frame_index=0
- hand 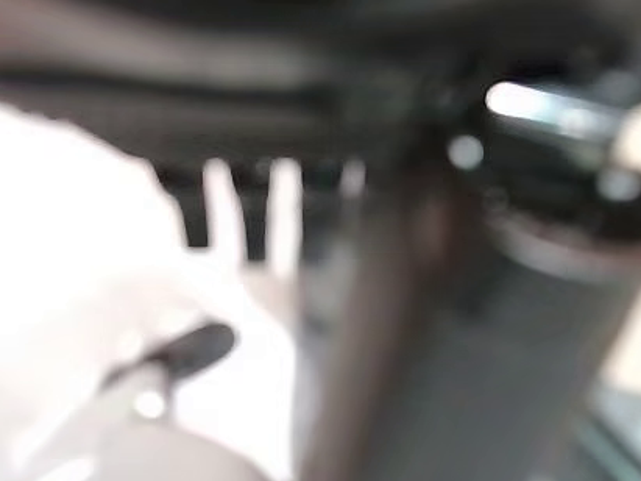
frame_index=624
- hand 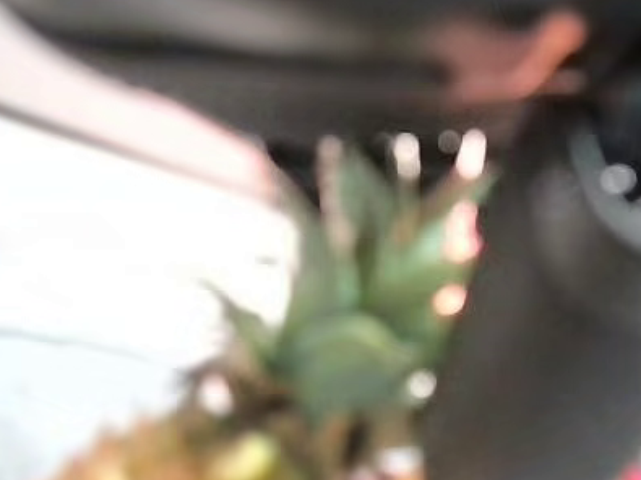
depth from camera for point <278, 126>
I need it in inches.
It's about 2.9 inches away.

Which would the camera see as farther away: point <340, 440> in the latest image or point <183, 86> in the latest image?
Point <340, 440> in the latest image lies farther out.

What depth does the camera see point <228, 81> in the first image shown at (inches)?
The depth is 1.9 inches.

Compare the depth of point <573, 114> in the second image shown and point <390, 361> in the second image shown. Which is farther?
Point <390, 361> in the second image shown is more distant.

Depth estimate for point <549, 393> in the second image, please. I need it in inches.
2.3 inches or so.

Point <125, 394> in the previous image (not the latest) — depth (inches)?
Close to 13.0 inches.

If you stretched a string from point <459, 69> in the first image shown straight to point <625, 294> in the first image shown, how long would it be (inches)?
That's roughly 1.1 inches.

